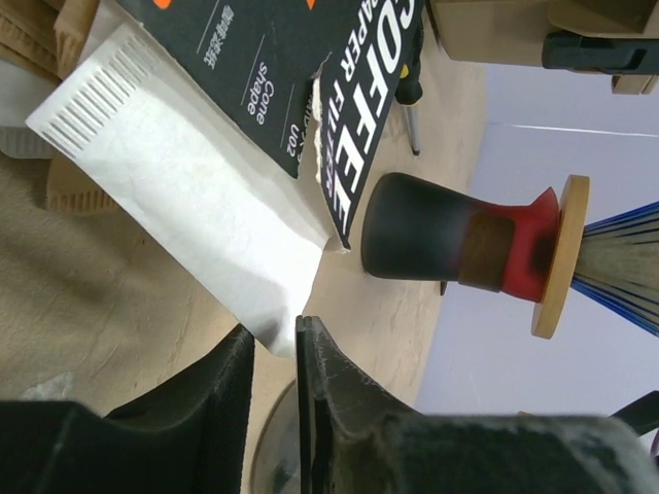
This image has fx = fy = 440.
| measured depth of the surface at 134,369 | 15 centimeters. |
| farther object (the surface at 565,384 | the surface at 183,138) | The surface at 565,384. |
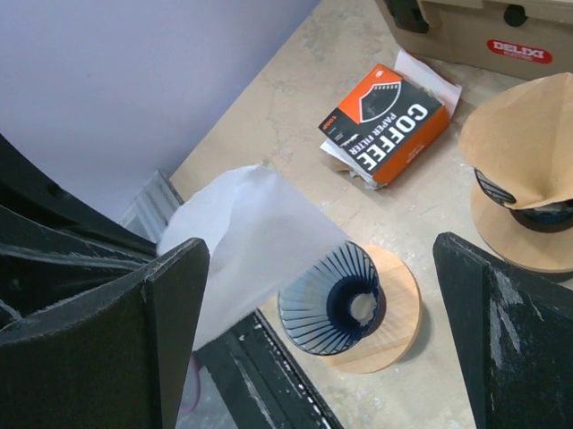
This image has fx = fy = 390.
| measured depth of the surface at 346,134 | 54 centimeters. |
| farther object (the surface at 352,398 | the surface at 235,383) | The surface at 235,383. |
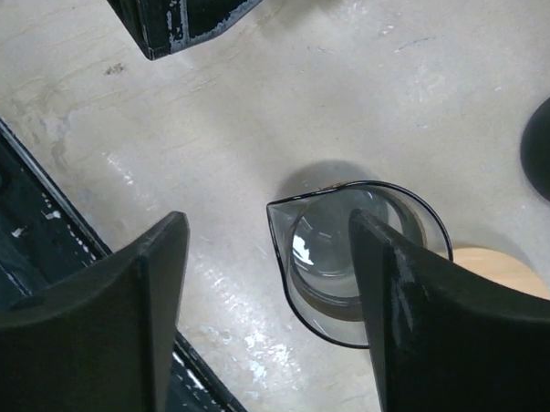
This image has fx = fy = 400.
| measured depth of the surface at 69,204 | 30 centimeters. |
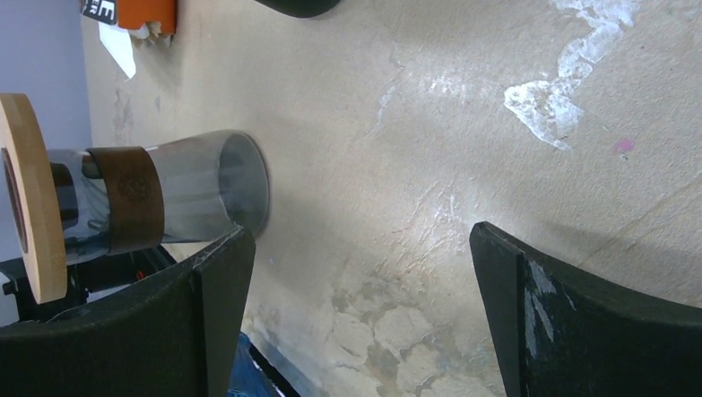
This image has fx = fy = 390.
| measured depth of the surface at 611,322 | 7 centimeters. |
